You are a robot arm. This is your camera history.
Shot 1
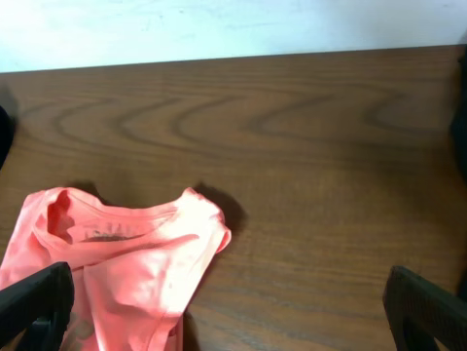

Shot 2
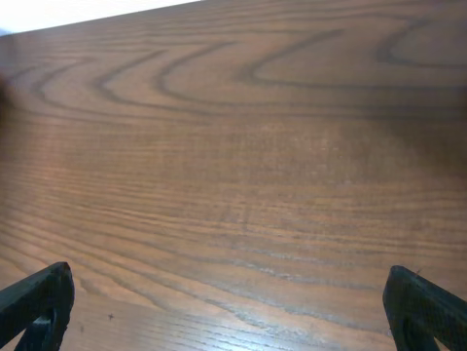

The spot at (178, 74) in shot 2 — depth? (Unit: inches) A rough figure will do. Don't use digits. Fourteen inches.
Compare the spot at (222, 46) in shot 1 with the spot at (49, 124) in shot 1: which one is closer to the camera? The spot at (222, 46) in shot 1.
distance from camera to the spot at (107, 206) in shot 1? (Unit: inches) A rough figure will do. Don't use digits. Fifteen inches.
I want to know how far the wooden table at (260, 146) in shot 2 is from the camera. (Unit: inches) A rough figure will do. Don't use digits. Twelve inches.
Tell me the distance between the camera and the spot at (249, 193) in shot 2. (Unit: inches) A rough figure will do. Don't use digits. Twelve inches.
